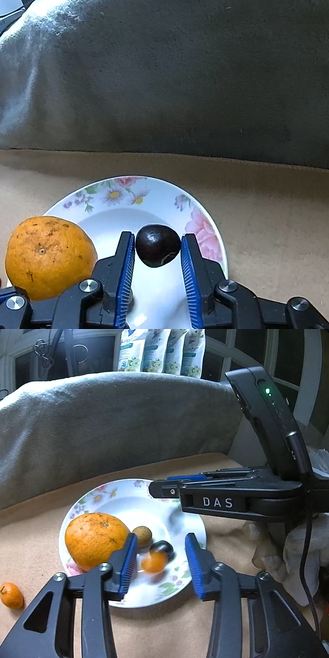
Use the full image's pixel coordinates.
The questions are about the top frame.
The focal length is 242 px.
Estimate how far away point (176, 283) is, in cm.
15.2
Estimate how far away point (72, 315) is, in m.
0.063
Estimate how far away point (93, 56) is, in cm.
17.5
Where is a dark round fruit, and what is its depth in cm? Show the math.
Location: (158, 251)
Edges: (158, 224), (158, 267)
Size in pixels = 267 - 224 = 43 px
Actual size ≈ 2.2 cm
Depth = focal length × actual size / size in pixels = 242 × 2.2 / 43 = 12.4 cm
